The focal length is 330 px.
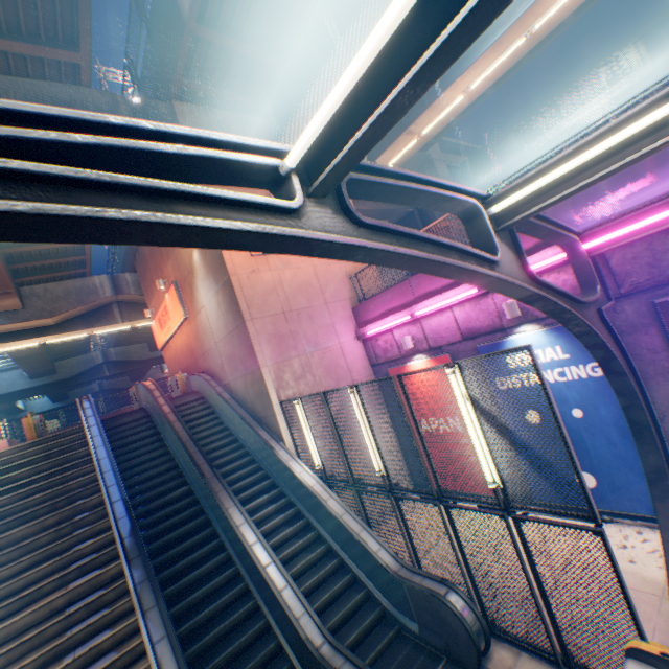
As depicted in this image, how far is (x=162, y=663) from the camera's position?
5.11m

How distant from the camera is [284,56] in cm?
1096

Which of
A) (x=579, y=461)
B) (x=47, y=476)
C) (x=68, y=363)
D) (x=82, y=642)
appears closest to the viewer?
(x=82, y=642)

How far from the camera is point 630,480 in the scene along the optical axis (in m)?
7.10

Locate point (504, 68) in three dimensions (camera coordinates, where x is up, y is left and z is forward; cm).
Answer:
(1020, -651, 1282)

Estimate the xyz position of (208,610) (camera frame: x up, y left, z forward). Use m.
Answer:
(-5.52, 2.52, 6.68)

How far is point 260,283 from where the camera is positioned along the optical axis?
1086 centimetres

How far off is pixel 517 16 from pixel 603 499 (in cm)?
1428

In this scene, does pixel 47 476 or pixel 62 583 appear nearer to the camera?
pixel 62 583

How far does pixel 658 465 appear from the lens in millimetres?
5594

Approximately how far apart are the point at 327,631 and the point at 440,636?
2007 mm

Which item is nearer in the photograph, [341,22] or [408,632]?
[408,632]

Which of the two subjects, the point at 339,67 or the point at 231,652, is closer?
the point at 231,652

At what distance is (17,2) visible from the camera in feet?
25.2

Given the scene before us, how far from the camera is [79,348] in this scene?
1414 inches

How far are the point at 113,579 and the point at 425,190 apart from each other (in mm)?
9183

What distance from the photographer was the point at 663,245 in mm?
6039

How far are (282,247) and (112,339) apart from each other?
147 feet

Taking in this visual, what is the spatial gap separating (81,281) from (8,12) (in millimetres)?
15358

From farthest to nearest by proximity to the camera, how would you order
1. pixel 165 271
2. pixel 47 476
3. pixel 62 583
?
pixel 165 271, pixel 47 476, pixel 62 583

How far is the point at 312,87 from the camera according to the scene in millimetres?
10805

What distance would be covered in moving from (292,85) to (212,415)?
39.4 feet

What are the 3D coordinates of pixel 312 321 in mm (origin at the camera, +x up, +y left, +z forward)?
(454, 782, 11633)
